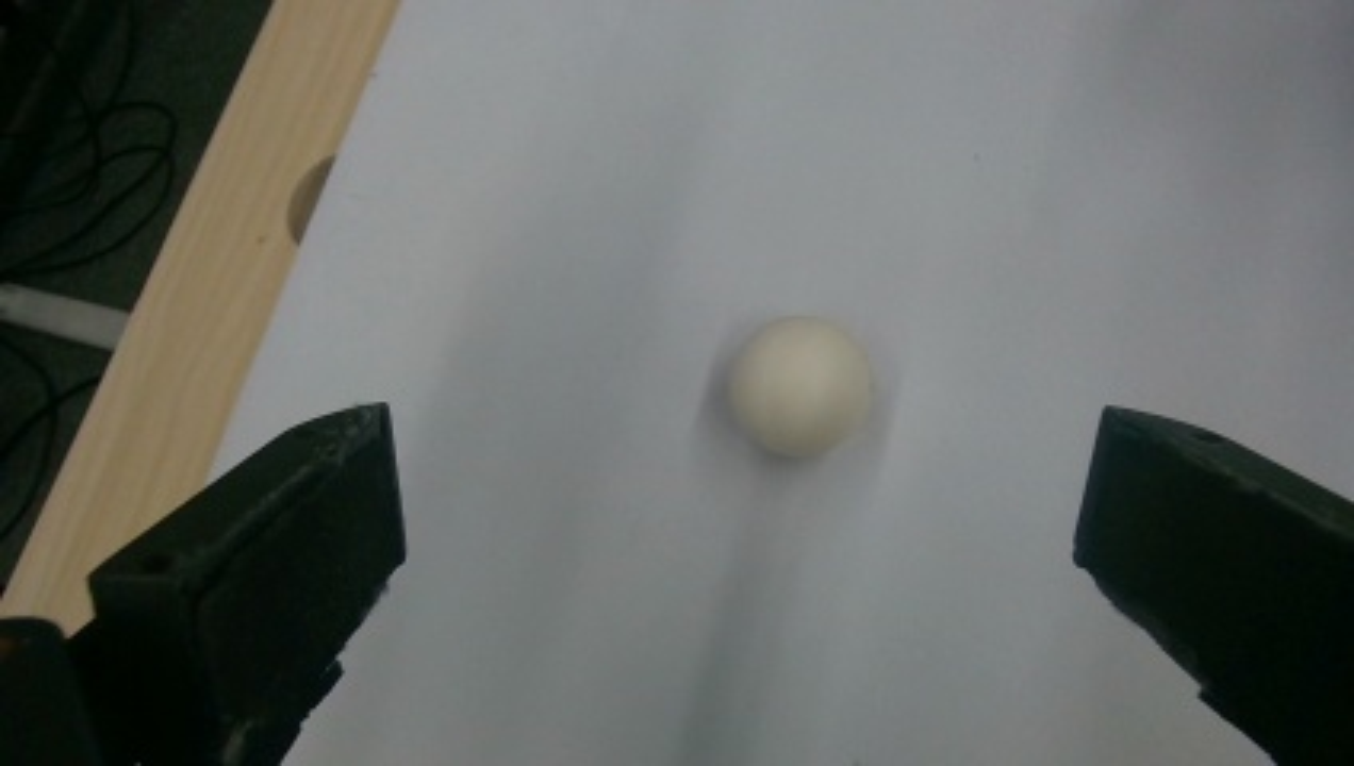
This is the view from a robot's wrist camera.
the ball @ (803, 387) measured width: 4 cm.
